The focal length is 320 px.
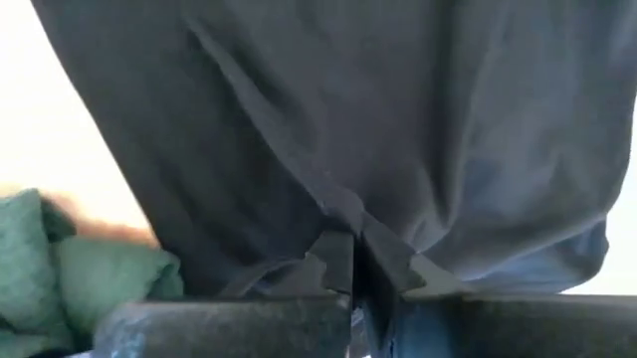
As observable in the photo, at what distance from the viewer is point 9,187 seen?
0.141 m

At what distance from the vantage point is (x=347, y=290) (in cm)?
6.0

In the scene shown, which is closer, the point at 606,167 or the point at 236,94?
the point at 236,94

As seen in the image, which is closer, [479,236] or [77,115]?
[77,115]

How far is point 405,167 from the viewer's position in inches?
6.65

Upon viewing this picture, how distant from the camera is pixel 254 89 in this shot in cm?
14.9

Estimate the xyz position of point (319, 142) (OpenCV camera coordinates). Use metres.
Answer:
(0.001, -0.019, 0.160)

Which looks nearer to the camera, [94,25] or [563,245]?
[94,25]

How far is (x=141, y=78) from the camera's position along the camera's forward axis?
0.461 ft

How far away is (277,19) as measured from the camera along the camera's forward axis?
143 mm

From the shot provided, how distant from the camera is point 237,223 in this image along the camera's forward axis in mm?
165

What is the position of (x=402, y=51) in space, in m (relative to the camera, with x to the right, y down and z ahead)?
(0.041, -0.063, 0.158)

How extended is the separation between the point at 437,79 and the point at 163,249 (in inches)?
6.44

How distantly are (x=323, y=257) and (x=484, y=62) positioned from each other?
0.141 meters

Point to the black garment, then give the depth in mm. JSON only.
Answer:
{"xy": [342, 215], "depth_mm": 102}

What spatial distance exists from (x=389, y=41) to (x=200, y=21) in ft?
0.285

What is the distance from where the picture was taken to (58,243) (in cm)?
13.9

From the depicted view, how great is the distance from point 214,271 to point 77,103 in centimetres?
10.0
